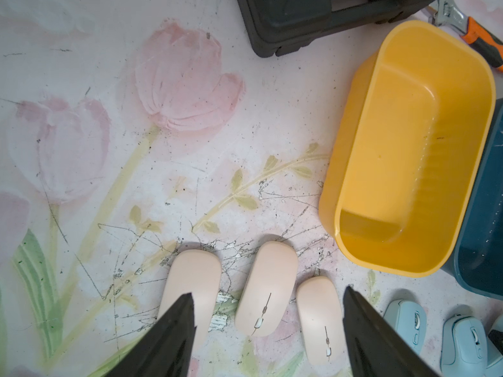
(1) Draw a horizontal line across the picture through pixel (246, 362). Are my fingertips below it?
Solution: no
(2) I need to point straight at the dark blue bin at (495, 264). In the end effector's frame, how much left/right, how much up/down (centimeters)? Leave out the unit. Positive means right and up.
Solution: (34.2, -16.1)
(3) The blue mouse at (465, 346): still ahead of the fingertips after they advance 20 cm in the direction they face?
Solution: no
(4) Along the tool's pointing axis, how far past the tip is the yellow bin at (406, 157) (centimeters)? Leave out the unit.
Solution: 22.0
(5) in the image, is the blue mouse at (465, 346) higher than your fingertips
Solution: no
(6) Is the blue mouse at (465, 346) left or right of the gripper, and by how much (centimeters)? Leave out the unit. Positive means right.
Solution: 29.5
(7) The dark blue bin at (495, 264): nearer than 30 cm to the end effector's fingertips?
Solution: no
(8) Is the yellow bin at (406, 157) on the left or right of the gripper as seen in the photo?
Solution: right
